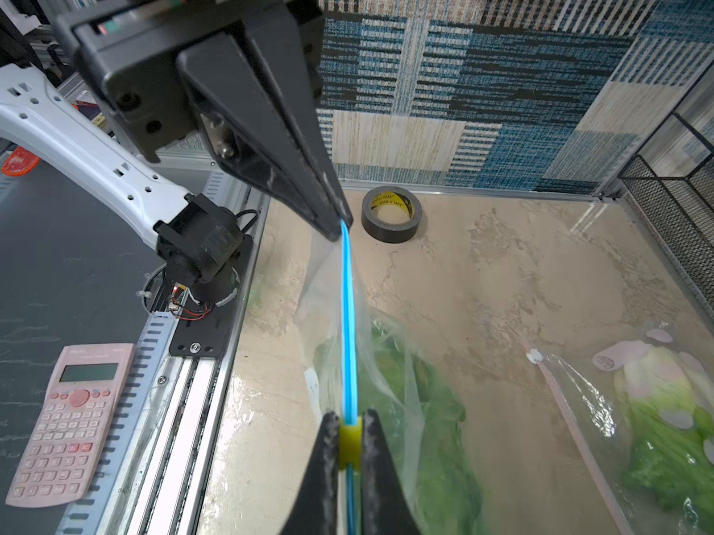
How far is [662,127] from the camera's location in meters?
0.566

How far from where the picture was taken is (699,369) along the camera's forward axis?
0.374 meters

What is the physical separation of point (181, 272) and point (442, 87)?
0.502 metres

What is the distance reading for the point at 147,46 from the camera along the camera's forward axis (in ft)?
0.342

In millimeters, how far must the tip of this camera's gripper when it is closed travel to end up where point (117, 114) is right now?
141

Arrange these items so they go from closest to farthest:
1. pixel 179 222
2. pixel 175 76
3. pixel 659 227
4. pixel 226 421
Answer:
pixel 175 76, pixel 179 222, pixel 226 421, pixel 659 227

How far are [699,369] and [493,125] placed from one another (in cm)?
45.0

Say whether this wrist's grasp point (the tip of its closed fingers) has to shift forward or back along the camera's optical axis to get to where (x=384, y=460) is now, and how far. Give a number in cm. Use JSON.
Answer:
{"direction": "back", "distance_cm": 1.9}

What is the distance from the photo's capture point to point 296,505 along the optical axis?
0.065 m

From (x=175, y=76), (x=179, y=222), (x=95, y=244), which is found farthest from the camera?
(x=95, y=244)

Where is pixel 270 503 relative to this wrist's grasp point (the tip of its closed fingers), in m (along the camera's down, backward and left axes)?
(0.185, -0.223, 0.090)

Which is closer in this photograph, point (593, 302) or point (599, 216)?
point (593, 302)

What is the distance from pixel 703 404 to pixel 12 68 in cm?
77.5

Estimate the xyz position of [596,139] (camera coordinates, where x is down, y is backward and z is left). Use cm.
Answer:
(-23.6, -61.0, -47.3)

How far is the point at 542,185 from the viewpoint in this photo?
2.292 ft

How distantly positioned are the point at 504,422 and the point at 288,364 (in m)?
0.284

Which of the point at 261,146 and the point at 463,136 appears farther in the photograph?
the point at 463,136

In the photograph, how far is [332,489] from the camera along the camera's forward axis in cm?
7.0

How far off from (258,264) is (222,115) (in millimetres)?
389

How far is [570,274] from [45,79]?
0.741 metres

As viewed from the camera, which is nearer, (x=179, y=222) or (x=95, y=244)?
(x=179, y=222)

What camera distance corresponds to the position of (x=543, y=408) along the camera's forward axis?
1.312 ft

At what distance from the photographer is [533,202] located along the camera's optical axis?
2.027 feet

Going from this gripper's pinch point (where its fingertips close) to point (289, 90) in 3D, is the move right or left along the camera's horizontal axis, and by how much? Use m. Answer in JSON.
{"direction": "left", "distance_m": 0.025}

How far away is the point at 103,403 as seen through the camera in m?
0.339

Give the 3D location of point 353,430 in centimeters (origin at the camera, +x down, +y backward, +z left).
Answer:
(4.5, -9.0, 0.1)

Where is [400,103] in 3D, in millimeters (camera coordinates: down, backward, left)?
(-282, -554, -80)
